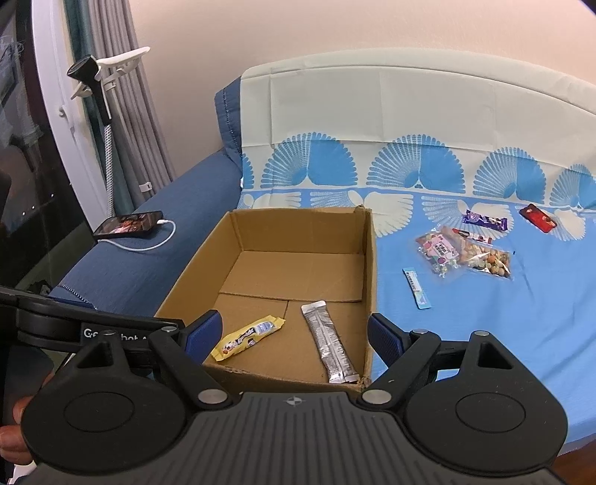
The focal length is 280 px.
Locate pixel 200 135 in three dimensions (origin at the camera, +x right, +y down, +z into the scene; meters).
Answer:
(-0.389, -0.465, 1.027)

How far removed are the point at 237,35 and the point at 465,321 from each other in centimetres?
105.4

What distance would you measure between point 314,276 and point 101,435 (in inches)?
19.01

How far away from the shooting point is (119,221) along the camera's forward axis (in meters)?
0.51

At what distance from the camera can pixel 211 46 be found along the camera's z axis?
0.79 meters

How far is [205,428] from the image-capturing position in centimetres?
4.5

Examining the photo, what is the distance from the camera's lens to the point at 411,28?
60.4 centimetres

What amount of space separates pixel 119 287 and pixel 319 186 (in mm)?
536

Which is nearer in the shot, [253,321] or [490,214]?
[253,321]

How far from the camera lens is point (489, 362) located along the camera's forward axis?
2.86 inches

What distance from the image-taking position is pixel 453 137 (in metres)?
0.61

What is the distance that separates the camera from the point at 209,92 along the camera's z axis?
0.91 meters

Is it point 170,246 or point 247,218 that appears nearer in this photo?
point 170,246

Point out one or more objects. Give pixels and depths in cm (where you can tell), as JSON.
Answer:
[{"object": "purple bar", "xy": [484, 221], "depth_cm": 56.9}, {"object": "small red packet", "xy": [538, 218]}, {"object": "blue patterned bed sheet", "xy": [522, 336], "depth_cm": 33.1}, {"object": "thin blue sachet", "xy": [416, 287], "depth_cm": 47.6}]

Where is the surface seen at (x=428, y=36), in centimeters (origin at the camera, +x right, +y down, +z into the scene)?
(41.4, -66.3, 60.4)

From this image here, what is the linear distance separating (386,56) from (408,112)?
169 millimetres

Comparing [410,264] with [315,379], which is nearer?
[315,379]

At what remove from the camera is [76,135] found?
0.82m
